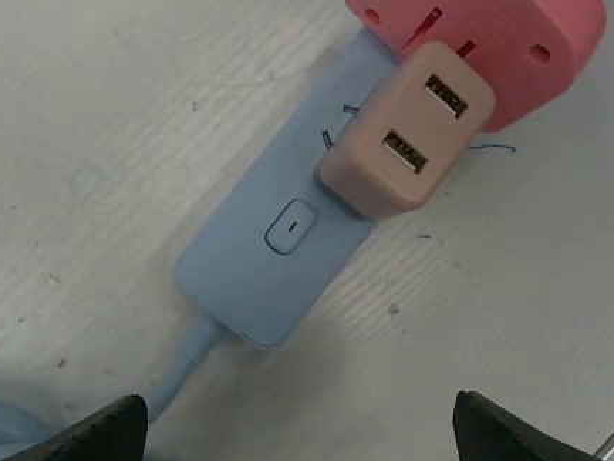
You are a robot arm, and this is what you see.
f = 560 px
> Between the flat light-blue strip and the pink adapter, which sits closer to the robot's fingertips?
flat light-blue strip
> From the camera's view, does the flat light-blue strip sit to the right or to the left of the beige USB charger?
left
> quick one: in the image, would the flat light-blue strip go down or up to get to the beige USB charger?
up
